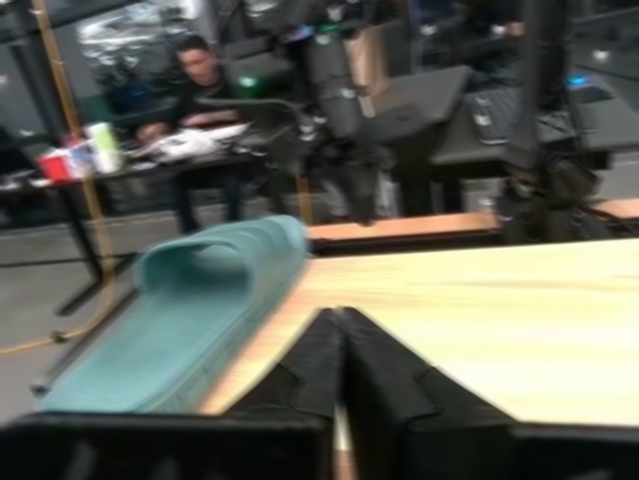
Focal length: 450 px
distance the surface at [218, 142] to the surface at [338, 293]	1.82m.
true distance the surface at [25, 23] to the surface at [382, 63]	3.47m.
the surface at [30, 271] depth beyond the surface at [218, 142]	1.18m.
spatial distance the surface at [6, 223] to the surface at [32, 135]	0.99m.
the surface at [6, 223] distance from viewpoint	4.04m.
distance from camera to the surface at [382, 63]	1.20m.
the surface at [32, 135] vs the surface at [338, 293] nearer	The surface at [338, 293].
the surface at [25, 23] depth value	3.32m.
